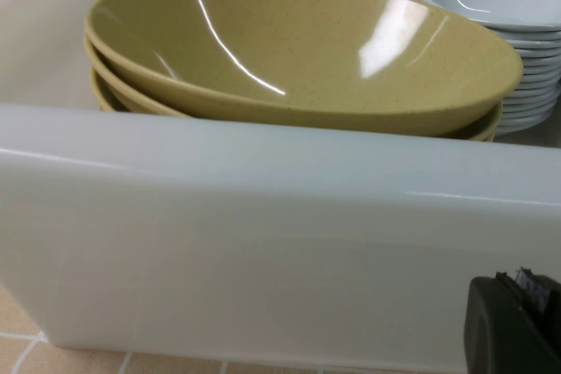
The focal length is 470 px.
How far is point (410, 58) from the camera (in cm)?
32.1
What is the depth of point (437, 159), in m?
0.133
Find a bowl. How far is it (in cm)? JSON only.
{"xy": [368, 65], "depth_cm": 33.5}
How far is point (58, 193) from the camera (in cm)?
12.5
